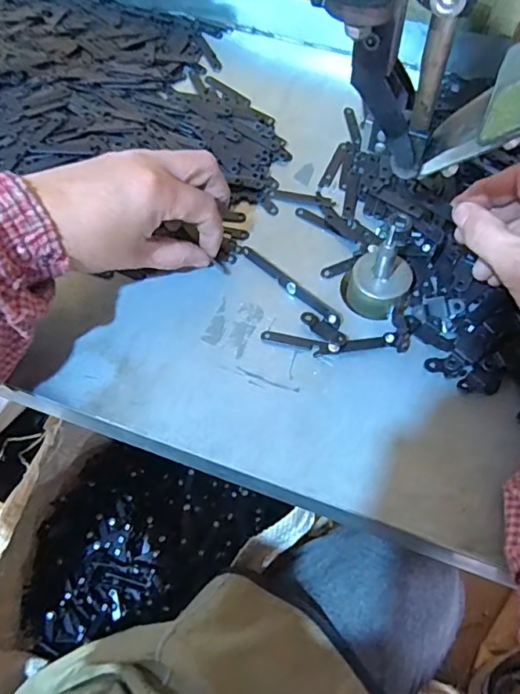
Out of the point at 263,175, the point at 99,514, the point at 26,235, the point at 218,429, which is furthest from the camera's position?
the point at 99,514

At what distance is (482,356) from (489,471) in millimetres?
72

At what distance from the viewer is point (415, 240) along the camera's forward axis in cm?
38.0

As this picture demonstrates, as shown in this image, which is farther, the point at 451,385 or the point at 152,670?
the point at 152,670

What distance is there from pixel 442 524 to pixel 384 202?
23.6 centimetres

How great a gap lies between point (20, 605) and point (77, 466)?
0.519ft

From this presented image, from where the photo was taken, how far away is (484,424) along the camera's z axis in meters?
0.318

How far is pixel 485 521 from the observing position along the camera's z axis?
0.291 m

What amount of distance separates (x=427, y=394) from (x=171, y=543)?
0.403 meters

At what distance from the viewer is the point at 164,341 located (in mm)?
357

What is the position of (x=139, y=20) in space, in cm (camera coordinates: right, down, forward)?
(-11.4, -30.8, 51.4)

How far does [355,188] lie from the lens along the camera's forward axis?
41.3cm

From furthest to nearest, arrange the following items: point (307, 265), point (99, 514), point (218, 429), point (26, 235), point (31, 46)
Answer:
point (99, 514), point (31, 46), point (307, 265), point (218, 429), point (26, 235)

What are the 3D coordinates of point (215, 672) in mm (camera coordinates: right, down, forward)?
(-33, 242, 402)

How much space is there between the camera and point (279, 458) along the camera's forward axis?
0.314 meters

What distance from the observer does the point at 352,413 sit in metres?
0.328

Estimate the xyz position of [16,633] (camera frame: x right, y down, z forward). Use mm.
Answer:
(-246, 289, 556)

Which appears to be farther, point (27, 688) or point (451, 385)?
point (27, 688)

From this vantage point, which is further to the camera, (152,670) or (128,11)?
(128,11)

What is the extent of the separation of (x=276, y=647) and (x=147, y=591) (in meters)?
0.229

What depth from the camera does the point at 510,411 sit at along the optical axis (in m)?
0.319

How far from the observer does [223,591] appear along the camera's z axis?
448 mm

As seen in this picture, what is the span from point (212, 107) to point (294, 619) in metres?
0.422
